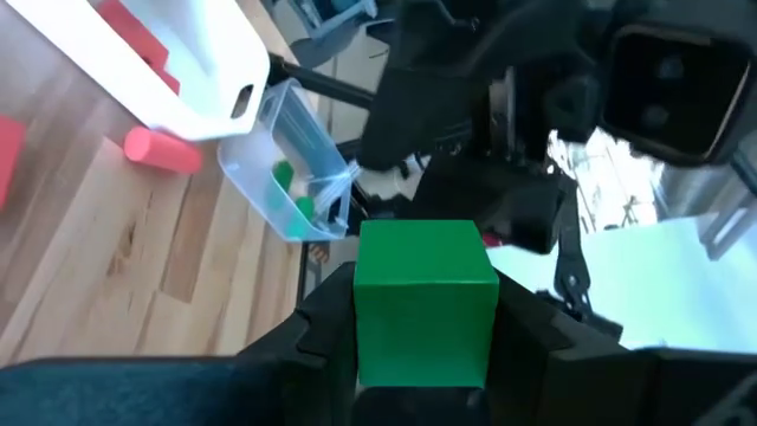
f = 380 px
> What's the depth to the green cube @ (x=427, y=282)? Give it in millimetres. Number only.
83
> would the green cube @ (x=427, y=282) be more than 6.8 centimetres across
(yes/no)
no
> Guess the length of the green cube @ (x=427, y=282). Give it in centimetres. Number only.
4.2
